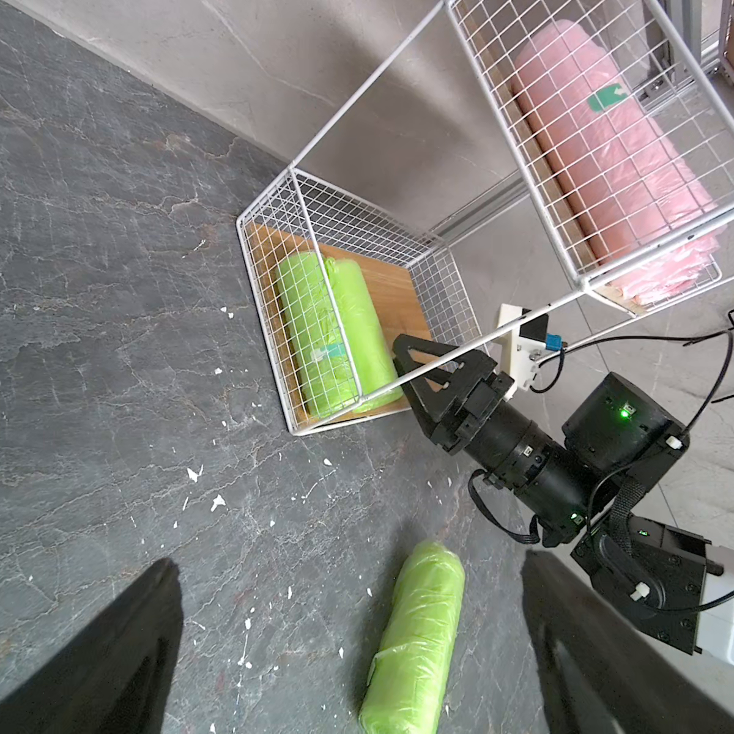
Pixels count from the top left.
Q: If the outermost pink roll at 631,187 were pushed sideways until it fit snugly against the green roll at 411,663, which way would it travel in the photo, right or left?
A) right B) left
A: B
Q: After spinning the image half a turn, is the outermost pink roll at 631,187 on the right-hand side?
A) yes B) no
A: B
